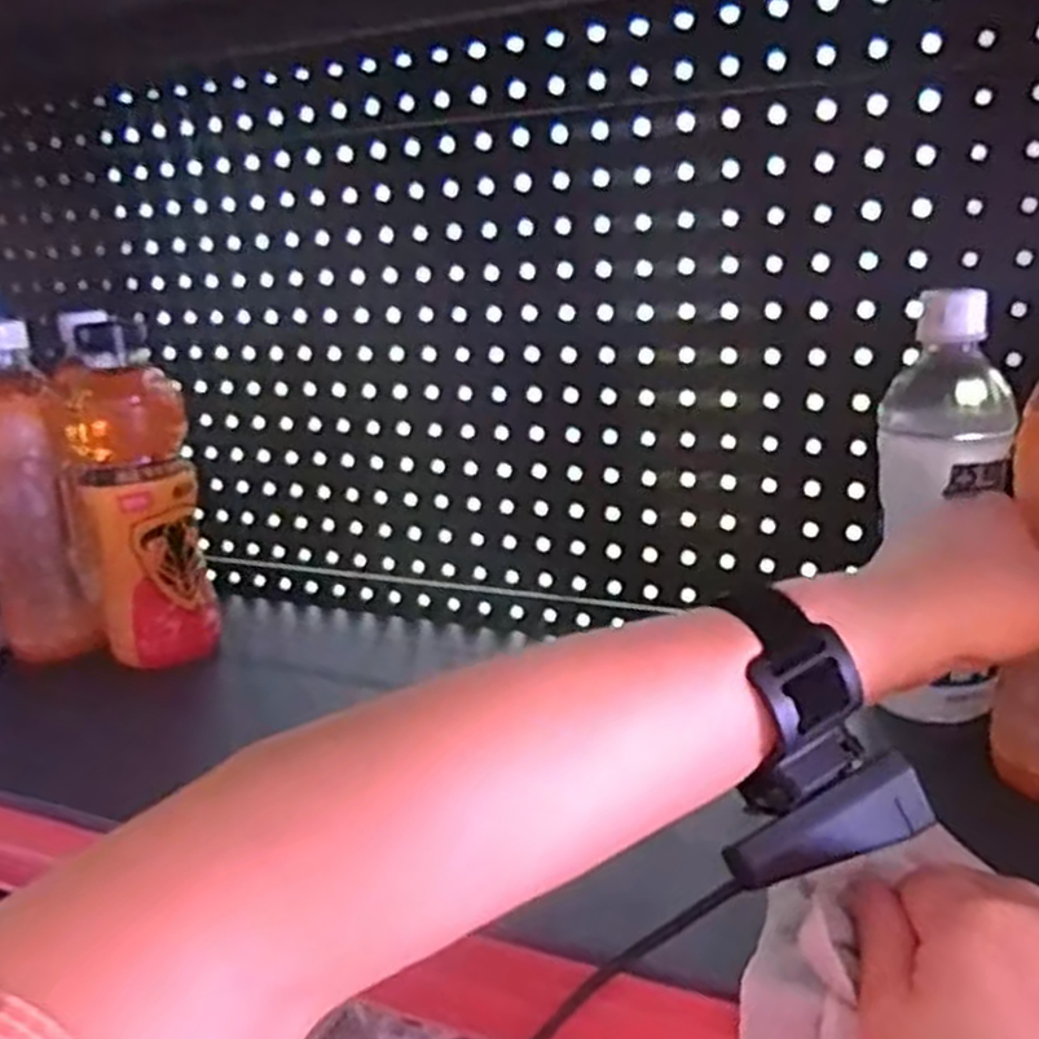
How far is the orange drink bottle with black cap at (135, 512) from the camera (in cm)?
61.1
